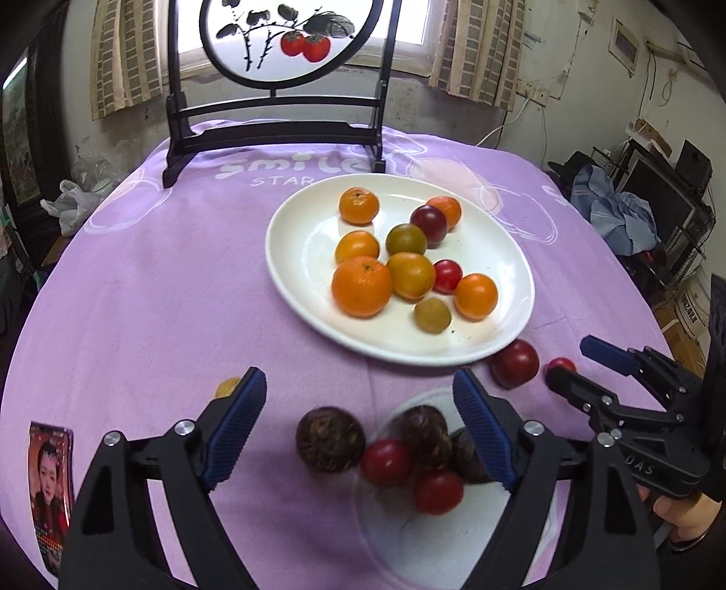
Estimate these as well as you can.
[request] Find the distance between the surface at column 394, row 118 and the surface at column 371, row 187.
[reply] 83.7 centimeters
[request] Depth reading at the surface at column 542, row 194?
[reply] 43.4 centimeters
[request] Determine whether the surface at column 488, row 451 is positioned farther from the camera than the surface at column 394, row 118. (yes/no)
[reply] no
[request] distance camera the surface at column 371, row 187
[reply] 31.9 centimeters
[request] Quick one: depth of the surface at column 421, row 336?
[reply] 21.1 centimeters
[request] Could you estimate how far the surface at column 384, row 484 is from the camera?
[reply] 13.1 centimeters
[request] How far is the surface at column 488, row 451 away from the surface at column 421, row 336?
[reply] 13.8 centimeters
